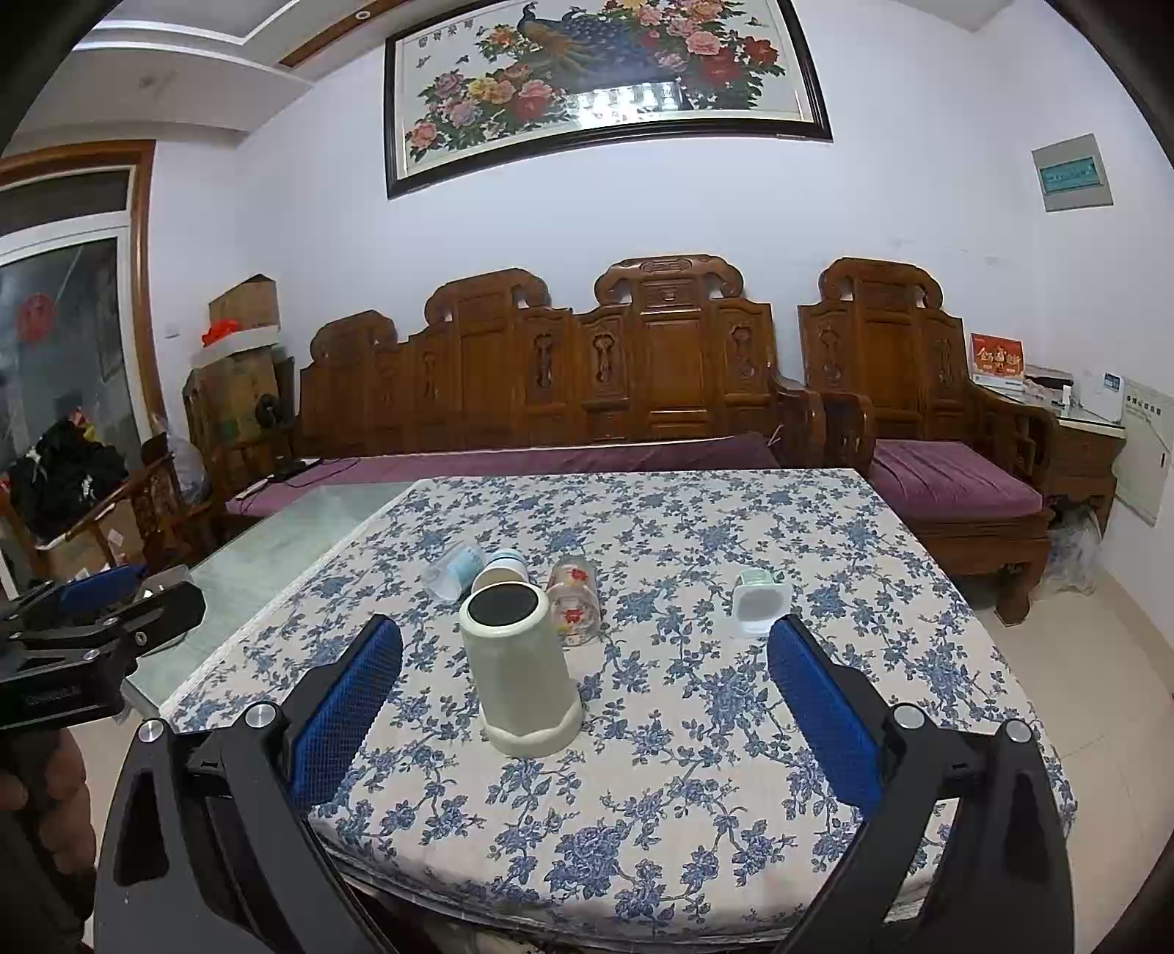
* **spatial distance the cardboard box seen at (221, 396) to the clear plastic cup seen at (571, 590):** 2.092 m
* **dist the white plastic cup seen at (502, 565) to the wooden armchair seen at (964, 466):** 1.301 m
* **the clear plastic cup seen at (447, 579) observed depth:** 0.562 m
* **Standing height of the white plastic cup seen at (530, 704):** 0.135 m
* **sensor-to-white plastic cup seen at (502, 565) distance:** 0.520 m
